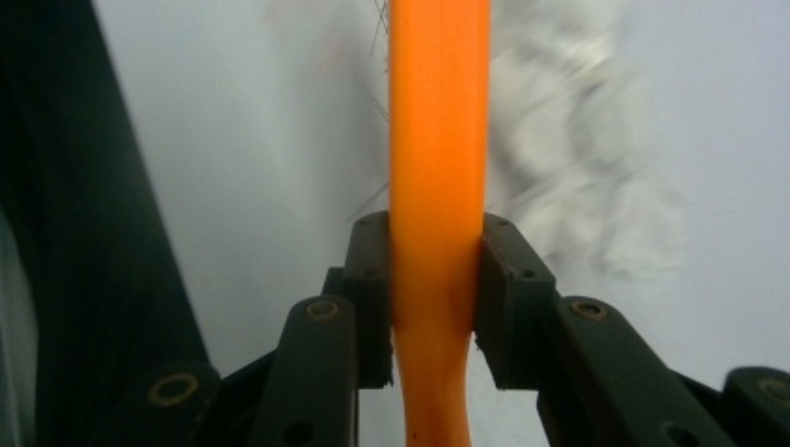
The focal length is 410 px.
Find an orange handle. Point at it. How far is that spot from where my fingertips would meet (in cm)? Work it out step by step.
Where the fingertips would meet: pixel (426, 246), depth ≈ 11.2 cm
Orange handle: pixel (436, 27), depth ≈ 8.2 cm
Ahead = object depth − fingertip depth = 8.2 − 11.2 = -3.0 cm
Right of the fingertips ≈ 0.0 cm
Down from the fingertips ≈ -4.6 cm
Total distance = √(ahead² + right² + down²) = √((-3.0)² + 0.0² + (-4.6)²) = 5.5 cm
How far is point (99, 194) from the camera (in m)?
0.24
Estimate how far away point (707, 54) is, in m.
0.21
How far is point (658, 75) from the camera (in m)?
0.20
